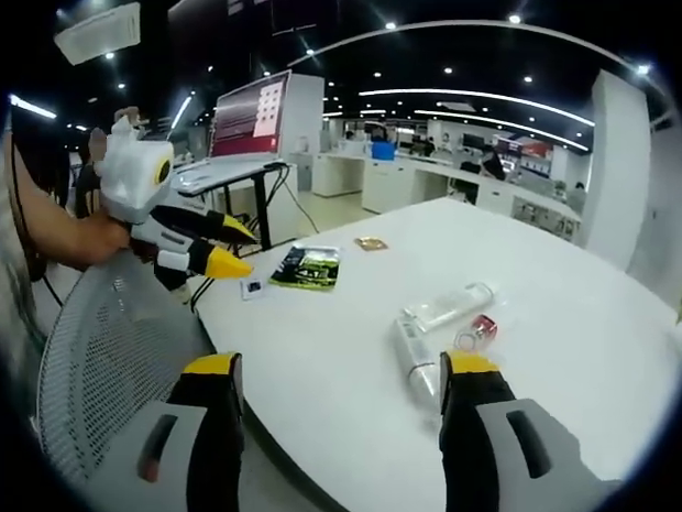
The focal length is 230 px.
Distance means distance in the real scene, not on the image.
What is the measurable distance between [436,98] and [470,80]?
5.204ft

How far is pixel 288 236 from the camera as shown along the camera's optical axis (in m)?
2.262

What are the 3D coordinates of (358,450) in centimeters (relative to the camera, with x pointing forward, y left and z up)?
(15.6, -1.6, -17.8)

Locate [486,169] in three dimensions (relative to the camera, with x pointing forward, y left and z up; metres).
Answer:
(2.884, -2.238, 1.328)

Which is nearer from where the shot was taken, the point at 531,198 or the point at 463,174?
the point at 531,198

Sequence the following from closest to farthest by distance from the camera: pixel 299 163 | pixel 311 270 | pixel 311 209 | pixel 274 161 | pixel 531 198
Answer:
1. pixel 311 270
2. pixel 274 161
3. pixel 531 198
4. pixel 311 209
5. pixel 299 163

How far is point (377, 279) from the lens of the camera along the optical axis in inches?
16.31

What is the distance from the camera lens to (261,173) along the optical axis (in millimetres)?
473

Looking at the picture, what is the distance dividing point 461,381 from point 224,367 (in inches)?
3.92

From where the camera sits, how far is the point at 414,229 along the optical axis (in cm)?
65.0

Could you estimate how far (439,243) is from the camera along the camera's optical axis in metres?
0.565

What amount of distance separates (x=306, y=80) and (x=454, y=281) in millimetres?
5114

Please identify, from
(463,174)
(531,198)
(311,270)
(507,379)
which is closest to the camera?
(507,379)

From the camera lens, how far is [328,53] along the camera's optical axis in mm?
3087

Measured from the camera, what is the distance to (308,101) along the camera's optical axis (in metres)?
4.044

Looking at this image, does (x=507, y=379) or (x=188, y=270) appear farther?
(x=507, y=379)

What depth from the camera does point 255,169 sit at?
45.7 cm

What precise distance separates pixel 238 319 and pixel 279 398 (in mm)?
144

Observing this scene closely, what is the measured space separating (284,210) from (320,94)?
12.028ft

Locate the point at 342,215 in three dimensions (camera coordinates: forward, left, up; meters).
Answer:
(3.042, -0.022, 0.537)

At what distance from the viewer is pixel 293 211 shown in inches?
85.68

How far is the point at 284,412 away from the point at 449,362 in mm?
183

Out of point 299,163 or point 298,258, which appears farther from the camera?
point 299,163
